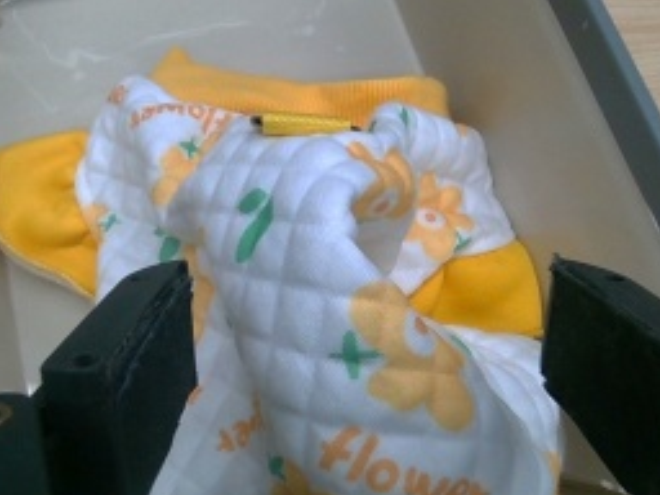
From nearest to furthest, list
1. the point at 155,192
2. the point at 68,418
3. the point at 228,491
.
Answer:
the point at 68,418, the point at 228,491, the point at 155,192

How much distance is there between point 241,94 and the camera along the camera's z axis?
184 millimetres

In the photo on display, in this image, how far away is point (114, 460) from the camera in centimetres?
6.7

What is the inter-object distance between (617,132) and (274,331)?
0.334ft

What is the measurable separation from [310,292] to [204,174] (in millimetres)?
48

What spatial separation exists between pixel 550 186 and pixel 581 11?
0.049 m

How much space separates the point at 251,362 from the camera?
0.109 meters

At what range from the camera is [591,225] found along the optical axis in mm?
159

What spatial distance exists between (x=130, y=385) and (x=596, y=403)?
0.068 m

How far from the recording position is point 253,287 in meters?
0.108

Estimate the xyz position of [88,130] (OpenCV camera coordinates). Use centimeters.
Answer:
(-9.3, -4.5, 21.4)

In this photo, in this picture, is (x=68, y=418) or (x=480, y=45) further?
(x=480, y=45)

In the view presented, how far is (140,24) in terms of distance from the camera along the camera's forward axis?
0.230 metres

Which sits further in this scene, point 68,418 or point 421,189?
point 421,189

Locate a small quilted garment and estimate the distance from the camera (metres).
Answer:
[333, 331], 0.095 metres

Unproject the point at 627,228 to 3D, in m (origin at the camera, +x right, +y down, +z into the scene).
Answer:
(0.076, -0.005, 0.146)

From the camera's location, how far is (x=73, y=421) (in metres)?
0.065

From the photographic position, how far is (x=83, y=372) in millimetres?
64
